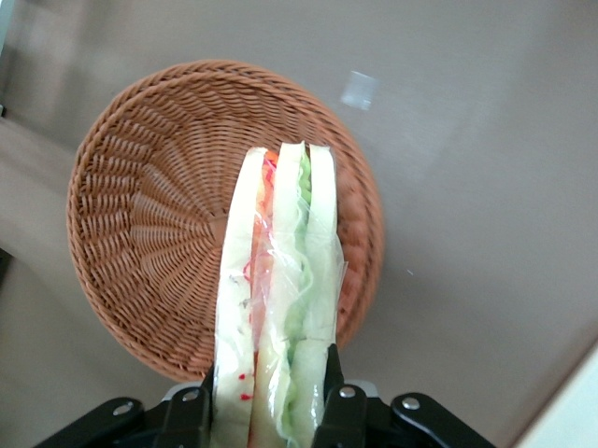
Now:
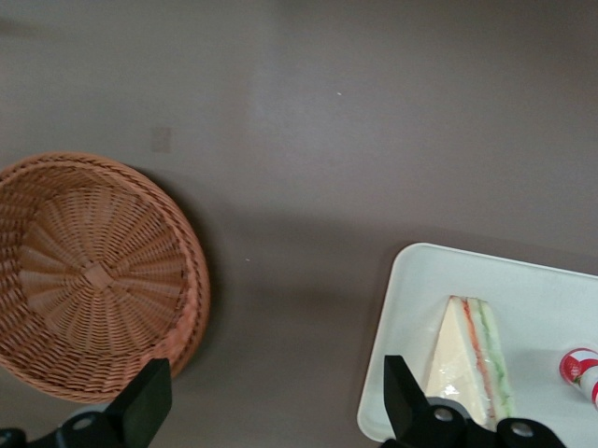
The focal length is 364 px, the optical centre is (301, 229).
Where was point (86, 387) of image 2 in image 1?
[169, 357]
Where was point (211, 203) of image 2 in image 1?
[393, 189]
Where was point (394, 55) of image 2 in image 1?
out of view
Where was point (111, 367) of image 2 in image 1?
[200, 341]
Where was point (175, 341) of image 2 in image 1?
hidden
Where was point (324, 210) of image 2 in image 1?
[535, 246]
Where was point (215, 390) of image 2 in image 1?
hidden
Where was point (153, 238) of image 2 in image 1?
hidden
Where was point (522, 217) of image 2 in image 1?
out of view
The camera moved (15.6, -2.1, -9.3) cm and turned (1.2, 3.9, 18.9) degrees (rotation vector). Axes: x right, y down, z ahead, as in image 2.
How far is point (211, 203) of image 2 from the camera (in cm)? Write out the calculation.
Match in image 1: (393, 189)
Lens distortion: small
Without the rotation = (393, 189) rotated by (-1.2, -3.9, -18.9) degrees = (351, 174)
Disparity in x = 351 - 211 = 140 px
Pixels from centre = 351 - 301 = 50 px
Depth = (focal length * move right - pixels from centre * move ahead) / disparity = (364 * 15.6 - 50 * (-9.3)) / 140 = (5678.4 - (-465)) / 140 = 6143.4 / 140 = 43.9 cm
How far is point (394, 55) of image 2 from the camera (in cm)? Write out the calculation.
Match in image 1: out of view, so can't triangulate
Estimated depth: about 39.8 cm
